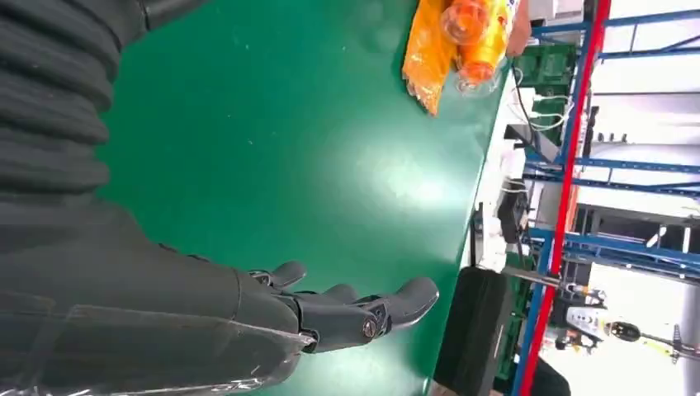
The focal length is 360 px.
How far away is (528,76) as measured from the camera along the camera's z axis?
2830mm

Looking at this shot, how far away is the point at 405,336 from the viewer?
582 millimetres

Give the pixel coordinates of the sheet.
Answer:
(423, 62)
